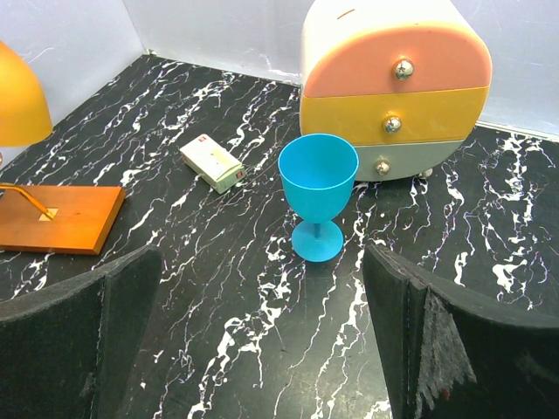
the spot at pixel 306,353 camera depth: 407 millimetres
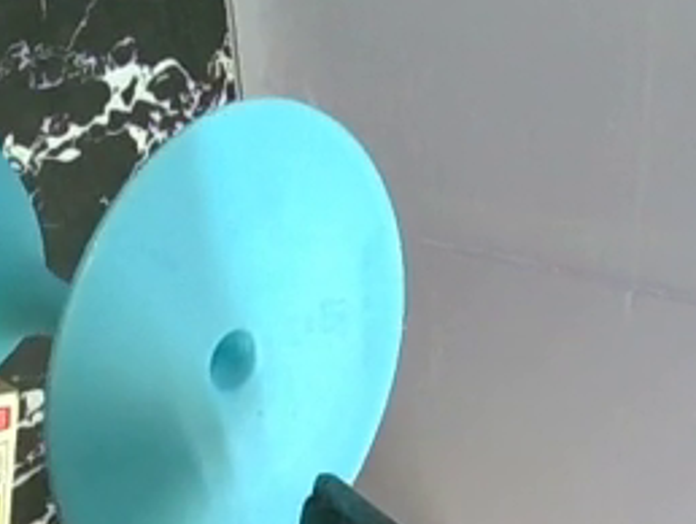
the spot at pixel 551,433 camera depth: 688 millimetres
